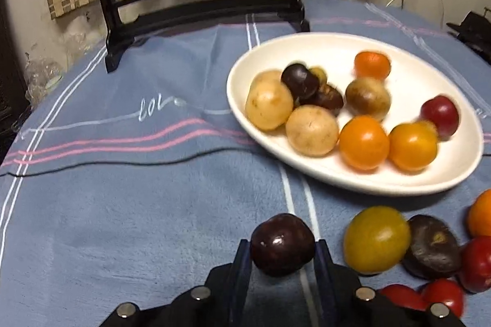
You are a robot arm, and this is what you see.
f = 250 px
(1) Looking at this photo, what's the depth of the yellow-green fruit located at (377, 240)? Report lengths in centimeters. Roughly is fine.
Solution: 13 cm
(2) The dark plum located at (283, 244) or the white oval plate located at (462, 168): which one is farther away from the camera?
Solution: the white oval plate
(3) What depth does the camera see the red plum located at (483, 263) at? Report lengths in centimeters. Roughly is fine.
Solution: 11 cm
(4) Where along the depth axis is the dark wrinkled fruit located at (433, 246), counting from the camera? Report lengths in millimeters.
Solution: 131 mm
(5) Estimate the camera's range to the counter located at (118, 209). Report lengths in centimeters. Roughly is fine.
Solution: 16 cm
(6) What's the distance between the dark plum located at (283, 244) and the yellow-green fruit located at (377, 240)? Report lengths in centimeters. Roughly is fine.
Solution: 5 cm
